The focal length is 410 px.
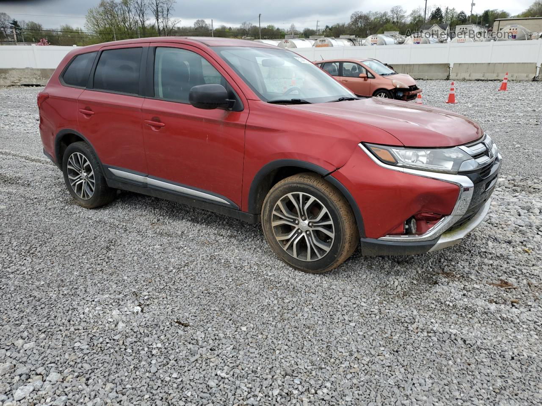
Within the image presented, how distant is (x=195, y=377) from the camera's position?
2.29 meters

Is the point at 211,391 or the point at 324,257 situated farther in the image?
the point at 324,257

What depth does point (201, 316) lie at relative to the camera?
2.81m

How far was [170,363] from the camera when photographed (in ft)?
7.85

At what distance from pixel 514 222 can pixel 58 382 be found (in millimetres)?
4279

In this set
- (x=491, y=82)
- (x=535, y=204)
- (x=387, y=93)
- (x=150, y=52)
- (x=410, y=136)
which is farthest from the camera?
(x=491, y=82)

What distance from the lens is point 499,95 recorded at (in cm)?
1474

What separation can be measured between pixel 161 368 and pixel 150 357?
4.7 inches

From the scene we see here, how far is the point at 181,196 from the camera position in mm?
3941

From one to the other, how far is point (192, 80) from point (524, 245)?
3.39 metres

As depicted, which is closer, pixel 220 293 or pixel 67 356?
pixel 67 356

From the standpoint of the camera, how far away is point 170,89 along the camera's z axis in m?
3.83

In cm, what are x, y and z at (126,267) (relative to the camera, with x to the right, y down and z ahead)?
(-122, 54, 348)

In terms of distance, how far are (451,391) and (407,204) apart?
3.75 ft

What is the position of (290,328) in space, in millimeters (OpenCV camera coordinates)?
(126, 822, 2709)

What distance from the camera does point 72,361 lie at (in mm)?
2395

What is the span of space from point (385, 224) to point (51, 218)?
363 centimetres

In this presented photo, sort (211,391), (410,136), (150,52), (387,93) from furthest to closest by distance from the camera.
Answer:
(387,93) → (150,52) → (410,136) → (211,391)

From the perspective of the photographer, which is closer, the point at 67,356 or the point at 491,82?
the point at 67,356

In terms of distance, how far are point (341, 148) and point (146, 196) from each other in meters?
3.18

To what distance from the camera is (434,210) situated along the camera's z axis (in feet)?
9.16

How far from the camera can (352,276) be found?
3.34 meters

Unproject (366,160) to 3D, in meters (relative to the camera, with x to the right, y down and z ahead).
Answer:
(0.66, -0.29, 2.83)
